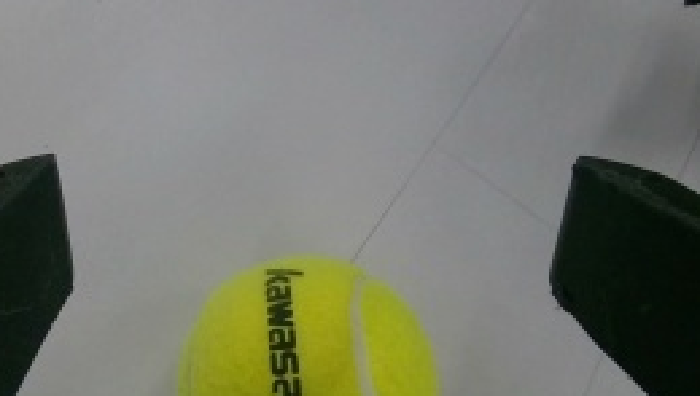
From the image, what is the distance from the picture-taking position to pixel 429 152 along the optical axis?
9.31 inches

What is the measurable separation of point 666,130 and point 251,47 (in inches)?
7.31

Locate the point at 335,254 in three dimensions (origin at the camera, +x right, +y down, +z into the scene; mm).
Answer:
(-6, 20, 205)

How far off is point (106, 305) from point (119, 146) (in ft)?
0.189

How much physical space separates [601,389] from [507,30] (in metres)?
0.158

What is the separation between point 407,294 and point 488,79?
0.108 m

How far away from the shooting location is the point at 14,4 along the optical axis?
0.211 m

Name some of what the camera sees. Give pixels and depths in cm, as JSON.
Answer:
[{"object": "yellow tennis ball", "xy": [310, 391], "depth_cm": 11.9}]

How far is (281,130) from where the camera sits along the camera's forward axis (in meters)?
0.221

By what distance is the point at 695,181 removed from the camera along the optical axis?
0.886ft

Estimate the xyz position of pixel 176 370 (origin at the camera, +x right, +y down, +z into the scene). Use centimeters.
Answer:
(-5.3, 5.3, 17.2)

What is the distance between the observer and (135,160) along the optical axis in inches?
7.80

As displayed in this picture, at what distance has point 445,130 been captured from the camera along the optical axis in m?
0.244

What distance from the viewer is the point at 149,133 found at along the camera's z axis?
8.03 inches

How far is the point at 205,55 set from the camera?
226 mm

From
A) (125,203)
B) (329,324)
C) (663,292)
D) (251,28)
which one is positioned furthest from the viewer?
(251,28)

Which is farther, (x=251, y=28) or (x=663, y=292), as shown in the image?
(x=251, y=28)

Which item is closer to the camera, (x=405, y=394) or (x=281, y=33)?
(x=405, y=394)
